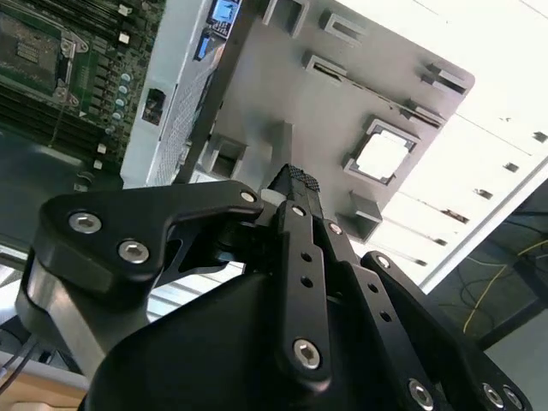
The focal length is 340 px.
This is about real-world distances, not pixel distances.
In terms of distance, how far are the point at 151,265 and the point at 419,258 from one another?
44.4 cm

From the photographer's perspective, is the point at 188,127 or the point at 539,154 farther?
the point at 539,154

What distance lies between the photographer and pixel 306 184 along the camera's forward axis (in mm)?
160

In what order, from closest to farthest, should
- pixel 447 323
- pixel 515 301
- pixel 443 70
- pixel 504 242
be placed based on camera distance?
pixel 447 323
pixel 443 70
pixel 504 242
pixel 515 301

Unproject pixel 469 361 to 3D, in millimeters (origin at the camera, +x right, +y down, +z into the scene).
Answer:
(53, 42, 90)

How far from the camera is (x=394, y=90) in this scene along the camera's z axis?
33.2 centimetres

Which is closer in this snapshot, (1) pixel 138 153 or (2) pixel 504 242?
(1) pixel 138 153

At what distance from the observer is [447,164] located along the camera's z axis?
37.9 centimetres

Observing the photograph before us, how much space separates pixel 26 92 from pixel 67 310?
1.173 feet

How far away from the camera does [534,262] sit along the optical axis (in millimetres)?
1454

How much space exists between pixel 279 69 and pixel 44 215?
0.962 feet

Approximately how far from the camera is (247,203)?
0.113 meters

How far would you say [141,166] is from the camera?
0.204 metres

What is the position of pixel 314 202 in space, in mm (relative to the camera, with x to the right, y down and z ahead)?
(18, 0, 147)

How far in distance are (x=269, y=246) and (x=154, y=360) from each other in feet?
0.188

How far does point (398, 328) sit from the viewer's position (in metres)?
0.084

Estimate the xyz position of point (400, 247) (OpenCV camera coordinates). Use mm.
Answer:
(168, 59, 445)

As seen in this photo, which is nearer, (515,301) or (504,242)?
(504,242)

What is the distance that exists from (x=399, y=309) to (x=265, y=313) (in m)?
0.051

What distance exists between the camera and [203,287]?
1.597ft

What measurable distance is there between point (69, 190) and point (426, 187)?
38.7 centimetres

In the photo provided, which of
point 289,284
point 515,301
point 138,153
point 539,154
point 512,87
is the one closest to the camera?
point 289,284

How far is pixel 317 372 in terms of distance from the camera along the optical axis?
2.44 inches
